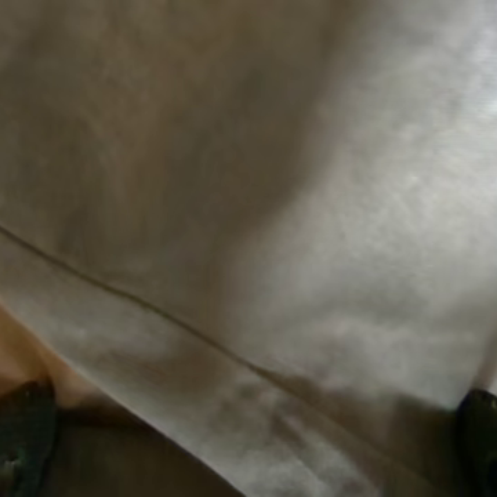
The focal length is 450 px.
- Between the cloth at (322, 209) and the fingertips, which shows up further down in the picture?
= the fingertips
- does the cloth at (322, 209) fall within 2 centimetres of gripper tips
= no
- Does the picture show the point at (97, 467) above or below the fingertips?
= below
